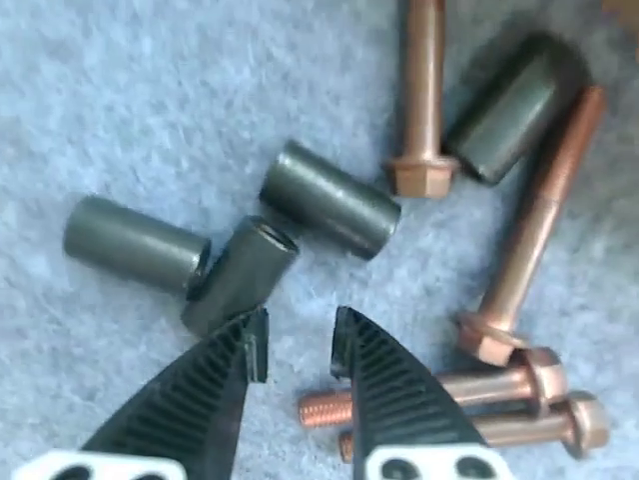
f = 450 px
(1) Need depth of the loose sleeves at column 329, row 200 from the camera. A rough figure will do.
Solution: From where the picture was taken, the loose sleeves at column 329, row 200 is about 11 centimetres away.
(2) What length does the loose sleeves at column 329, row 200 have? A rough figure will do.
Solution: Measured end to end, the loose sleeves at column 329, row 200 is approximately 3 centimetres.
